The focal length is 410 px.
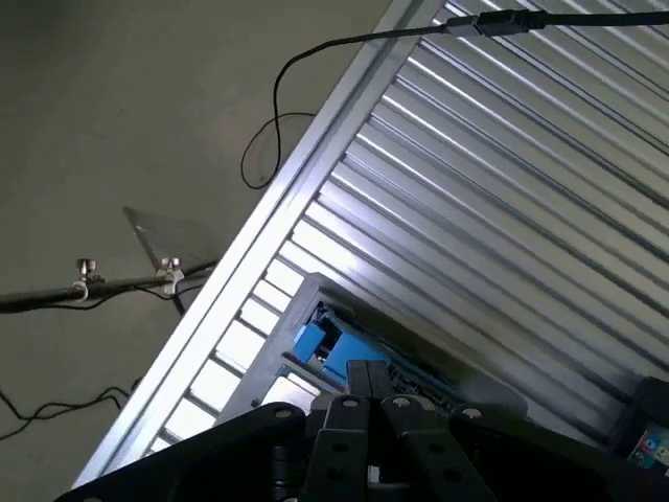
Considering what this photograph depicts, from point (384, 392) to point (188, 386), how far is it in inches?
10.50

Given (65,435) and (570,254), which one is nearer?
(570,254)

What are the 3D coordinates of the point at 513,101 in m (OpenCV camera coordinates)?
(0.153, -0.131, 0.348)

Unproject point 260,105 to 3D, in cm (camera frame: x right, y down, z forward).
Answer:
(-21.2, -43.6, 118.8)

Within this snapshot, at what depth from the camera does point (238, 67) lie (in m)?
1.195

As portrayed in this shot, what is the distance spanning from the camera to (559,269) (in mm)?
344

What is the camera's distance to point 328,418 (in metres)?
0.101

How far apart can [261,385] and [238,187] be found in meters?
0.921

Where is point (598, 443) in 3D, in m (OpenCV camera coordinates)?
(0.221, 0.158, 0.340)

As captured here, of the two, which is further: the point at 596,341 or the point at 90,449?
the point at 90,449

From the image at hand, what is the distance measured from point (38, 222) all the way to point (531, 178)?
4.396 feet

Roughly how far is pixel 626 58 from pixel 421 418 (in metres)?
0.399

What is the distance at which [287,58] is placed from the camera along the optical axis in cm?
119.1

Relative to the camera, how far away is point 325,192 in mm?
347

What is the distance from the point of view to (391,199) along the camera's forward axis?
13.60 inches

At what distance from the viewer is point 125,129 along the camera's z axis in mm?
1196

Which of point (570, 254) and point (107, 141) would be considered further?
point (107, 141)

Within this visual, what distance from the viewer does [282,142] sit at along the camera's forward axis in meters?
1.184

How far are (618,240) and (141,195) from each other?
1.169 m

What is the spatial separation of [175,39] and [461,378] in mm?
1278

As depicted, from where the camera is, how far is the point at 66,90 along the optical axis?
1.207m
